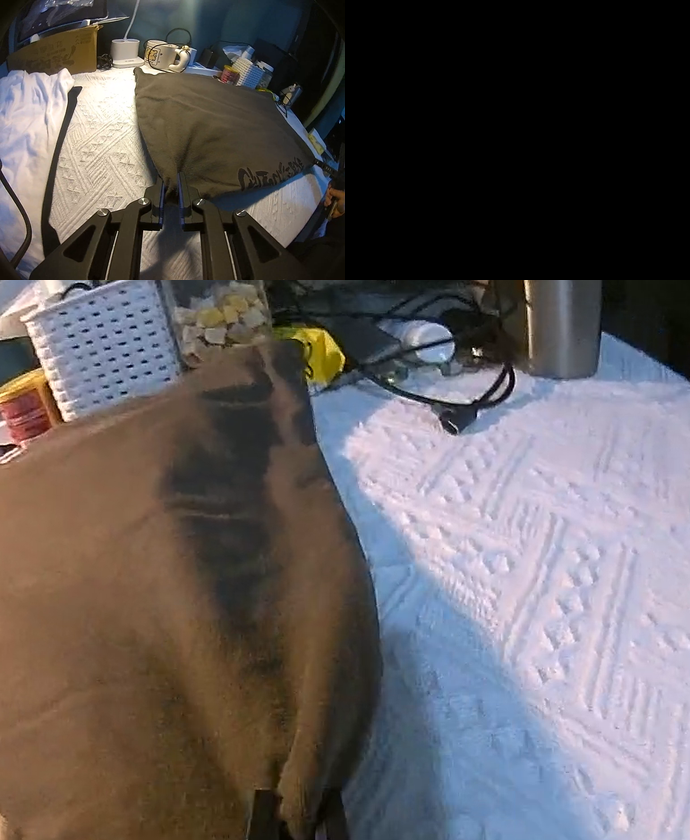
Prompt: Give the 3D distance separating the spot at pixel (160, 362) and the spot at pixel (225, 618).
Response: 26.5 centimeters

Prompt: How far from the camera would you say the spot at pixel (391, 732) is?
Response: 15.6 centimeters

Prompt: Tell me which of the spot at pixel (160, 362) and the spot at pixel (352, 533) sits nearer to the lens.
Response: the spot at pixel (352, 533)

Prompt: Along the viewing direction, how far away is the spot at pixel (319, 666)?
Response: 15.0 centimeters

Prompt: At what distance from the camera does the spot at pixel (606, 429) appear?
Response: 29.7 centimeters

Prompt: What is the distance between the camera and the spot at pixel (225, 618)?
Response: 17.0 centimeters

Prompt: what depth is the spot at pixel (680, 762) at
Response: 13.4 centimeters

